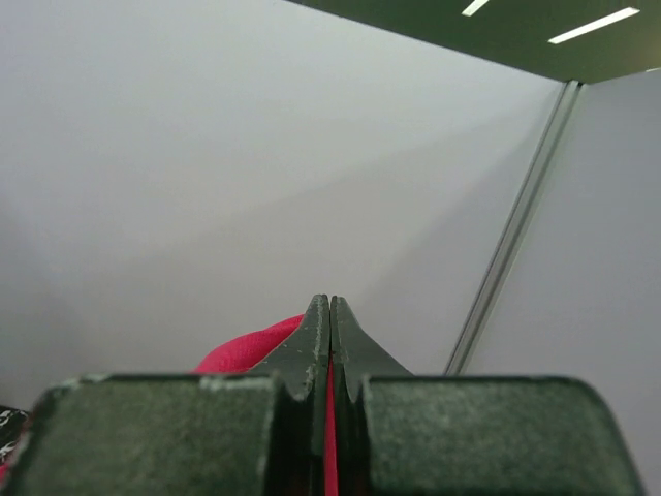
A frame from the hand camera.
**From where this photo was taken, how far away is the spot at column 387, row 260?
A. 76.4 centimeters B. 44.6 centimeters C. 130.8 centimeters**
A

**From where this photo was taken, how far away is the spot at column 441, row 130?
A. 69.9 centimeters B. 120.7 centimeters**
A

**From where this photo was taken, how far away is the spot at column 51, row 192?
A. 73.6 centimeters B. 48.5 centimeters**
A

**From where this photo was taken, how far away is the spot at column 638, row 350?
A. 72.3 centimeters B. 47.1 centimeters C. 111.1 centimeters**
B

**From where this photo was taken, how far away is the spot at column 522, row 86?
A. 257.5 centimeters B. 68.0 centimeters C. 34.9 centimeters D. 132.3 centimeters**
B

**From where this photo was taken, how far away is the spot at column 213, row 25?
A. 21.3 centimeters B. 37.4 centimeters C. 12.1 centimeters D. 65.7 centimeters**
D

